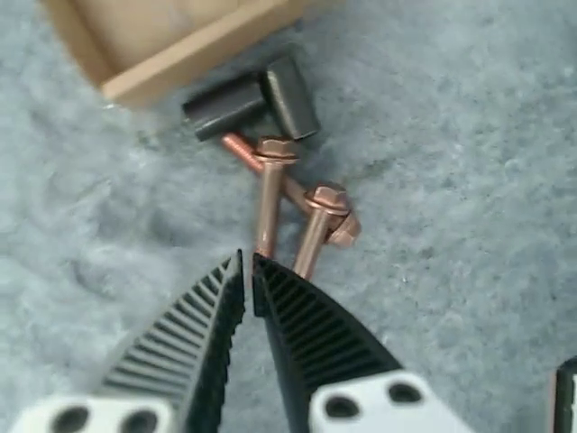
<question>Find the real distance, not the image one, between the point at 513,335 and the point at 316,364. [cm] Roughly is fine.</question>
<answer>15 centimeters.</answer>
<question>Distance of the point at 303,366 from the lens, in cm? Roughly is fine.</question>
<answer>9 centimeters.</answer>
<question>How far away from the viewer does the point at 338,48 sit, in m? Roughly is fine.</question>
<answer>0.19 meters.</answer>
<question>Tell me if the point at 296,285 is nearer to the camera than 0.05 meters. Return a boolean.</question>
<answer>False</answer>
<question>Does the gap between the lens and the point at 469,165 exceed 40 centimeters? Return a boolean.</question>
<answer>False</answer>
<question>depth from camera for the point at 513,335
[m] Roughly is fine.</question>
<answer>0.20 meters.</answer>
